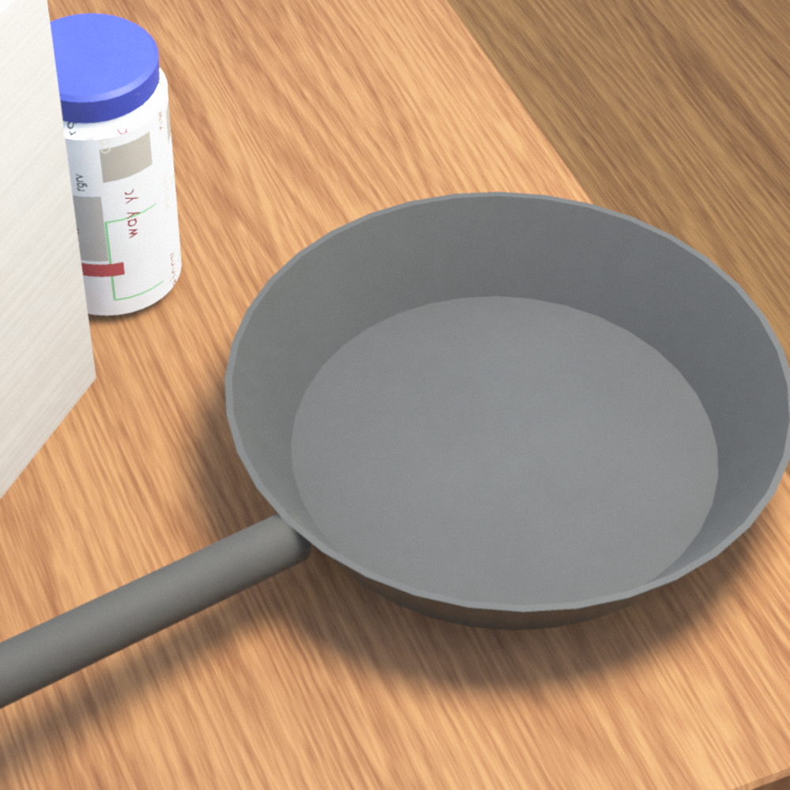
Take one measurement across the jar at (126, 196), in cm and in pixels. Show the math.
Actual span ≈ 13.6 cm
Edges: (103, 14), (141, 308)
Apparent span = √((141 - 103)² + (308 - 14)²) = 296 px
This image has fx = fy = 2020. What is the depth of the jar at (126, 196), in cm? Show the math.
Distance = focal length × actual span / apparent span = 2020 × 13.6 / 296 = 92.8 cm
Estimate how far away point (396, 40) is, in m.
1.082
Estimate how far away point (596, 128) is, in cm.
221.1
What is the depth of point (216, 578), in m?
0.774
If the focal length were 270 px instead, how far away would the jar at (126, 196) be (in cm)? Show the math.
Distance = focal length × actual span / apparent span = 270 × 13.6 / 296 = 12.4 cm
